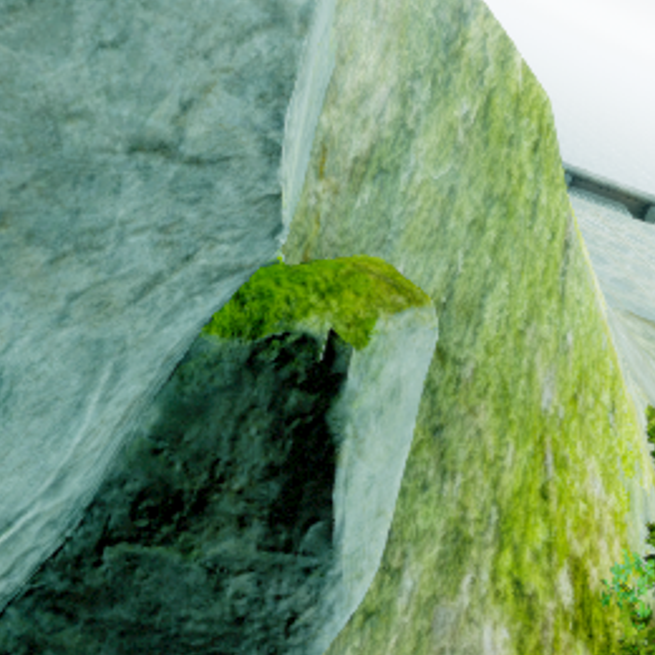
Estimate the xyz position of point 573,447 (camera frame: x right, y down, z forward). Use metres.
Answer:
(1.80, 0.83, 6.03)

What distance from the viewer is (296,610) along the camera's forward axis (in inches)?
133

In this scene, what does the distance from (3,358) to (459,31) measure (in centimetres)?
355

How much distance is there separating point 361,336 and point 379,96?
2125 millimetres

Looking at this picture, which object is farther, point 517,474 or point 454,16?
point 517,474

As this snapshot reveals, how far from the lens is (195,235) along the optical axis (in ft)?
8.40

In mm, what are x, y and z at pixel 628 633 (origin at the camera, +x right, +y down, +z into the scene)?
(2157, 2084, 6114)

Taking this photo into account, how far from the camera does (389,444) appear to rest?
3.46m

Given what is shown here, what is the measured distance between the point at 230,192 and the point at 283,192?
232mm

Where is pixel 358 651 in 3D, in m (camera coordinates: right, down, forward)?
(0.22, 1.72, 5.03)

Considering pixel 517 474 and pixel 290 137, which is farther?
pixel 517 474

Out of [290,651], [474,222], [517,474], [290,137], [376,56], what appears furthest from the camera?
[517,474]

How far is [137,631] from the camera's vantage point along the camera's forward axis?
3.39 meters

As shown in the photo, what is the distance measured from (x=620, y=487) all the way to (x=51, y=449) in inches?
198

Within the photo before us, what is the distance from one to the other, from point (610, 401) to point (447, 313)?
220cm

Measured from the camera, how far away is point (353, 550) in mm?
3393

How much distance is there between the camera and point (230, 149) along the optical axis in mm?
2360

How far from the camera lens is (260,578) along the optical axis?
3.32 m

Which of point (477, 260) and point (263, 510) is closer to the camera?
point (263, 510)

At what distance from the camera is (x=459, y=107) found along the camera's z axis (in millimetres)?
4967

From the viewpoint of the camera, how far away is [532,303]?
5631mm

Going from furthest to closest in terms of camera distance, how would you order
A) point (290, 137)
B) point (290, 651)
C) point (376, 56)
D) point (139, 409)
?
1. point (376, 56)
2. point (290, 651)
3. point (139, 409)
4. point (290, 137)

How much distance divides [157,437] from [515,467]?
3.06 metres
